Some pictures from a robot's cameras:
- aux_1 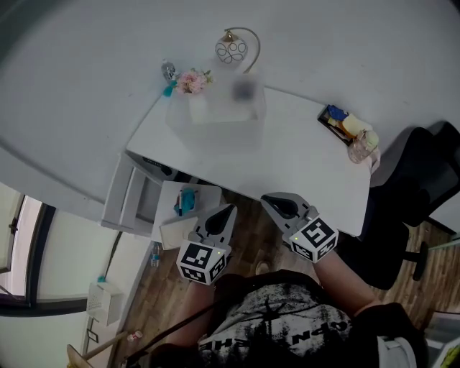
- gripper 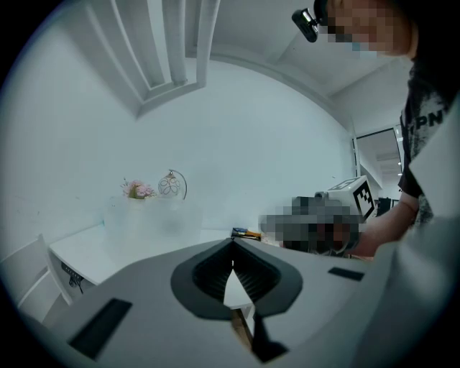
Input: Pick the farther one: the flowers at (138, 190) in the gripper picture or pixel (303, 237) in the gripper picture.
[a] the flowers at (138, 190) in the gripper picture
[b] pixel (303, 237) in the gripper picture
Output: a
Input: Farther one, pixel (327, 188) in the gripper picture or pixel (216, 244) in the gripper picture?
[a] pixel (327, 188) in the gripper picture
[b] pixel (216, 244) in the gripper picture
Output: a
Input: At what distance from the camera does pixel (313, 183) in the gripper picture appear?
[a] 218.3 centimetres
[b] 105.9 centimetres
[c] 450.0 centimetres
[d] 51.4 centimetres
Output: b
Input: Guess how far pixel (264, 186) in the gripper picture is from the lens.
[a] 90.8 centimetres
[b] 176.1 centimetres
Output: a
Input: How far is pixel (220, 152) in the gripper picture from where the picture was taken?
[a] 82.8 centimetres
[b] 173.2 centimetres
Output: a
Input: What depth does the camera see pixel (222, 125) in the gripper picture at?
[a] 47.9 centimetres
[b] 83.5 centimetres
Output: b
